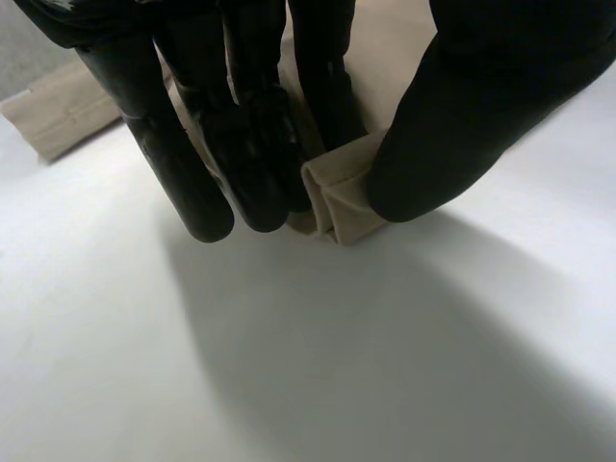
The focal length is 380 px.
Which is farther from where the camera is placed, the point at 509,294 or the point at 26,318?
the point at 26,318

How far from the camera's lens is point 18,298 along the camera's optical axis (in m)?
0.152

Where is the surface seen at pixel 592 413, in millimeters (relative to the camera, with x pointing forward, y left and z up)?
(83, -63, -40)

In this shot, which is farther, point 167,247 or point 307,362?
point 167,247

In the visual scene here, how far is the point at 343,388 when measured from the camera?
95mm

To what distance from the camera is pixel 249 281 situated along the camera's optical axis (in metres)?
0.123

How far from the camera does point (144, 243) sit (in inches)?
6.06

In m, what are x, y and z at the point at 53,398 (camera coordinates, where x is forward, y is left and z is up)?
(0.114, 0.078, -0.050)

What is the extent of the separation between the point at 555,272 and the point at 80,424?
14.0 centimetres

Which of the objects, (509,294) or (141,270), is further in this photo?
(141,270)

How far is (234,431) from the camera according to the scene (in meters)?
0.092

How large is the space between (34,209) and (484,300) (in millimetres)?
237

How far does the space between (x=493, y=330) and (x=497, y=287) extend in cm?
1.3

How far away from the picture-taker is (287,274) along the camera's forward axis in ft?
0.396

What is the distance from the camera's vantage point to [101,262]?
154 millimetres

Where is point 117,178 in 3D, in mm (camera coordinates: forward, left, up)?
(209, 106, 31)

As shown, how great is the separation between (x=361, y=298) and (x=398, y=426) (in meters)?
0.035

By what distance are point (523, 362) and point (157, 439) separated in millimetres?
94

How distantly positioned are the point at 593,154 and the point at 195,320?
0.479ft

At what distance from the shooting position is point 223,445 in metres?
0.091

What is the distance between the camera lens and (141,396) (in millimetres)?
106
